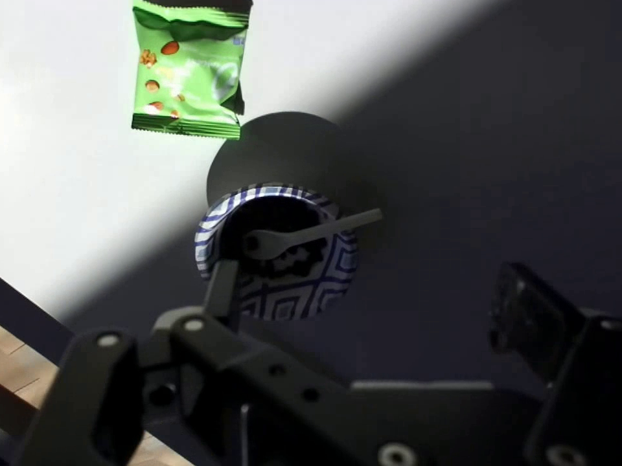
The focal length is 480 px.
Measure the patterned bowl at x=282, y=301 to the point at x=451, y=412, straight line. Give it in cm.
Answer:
39.6 cm
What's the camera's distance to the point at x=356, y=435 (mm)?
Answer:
73 mm
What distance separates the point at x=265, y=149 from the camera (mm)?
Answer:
423 mm
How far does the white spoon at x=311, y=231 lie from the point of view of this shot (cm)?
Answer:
43.4 cm
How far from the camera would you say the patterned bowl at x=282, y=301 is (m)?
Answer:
0.482 m
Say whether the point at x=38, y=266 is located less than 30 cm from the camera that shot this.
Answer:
Nope
